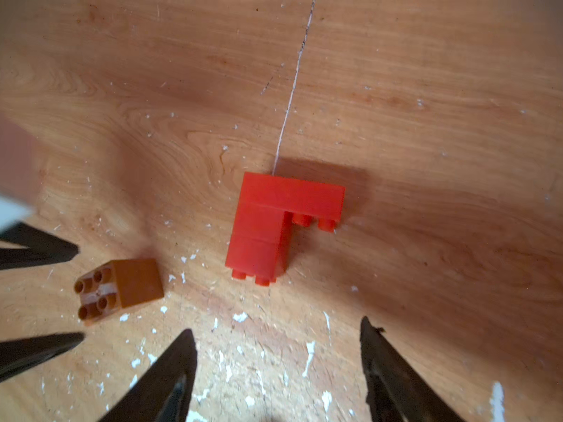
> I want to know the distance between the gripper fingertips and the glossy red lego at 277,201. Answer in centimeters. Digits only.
7.2
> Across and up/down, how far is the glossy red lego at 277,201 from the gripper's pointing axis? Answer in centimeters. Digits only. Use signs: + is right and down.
-0.2, -2.6
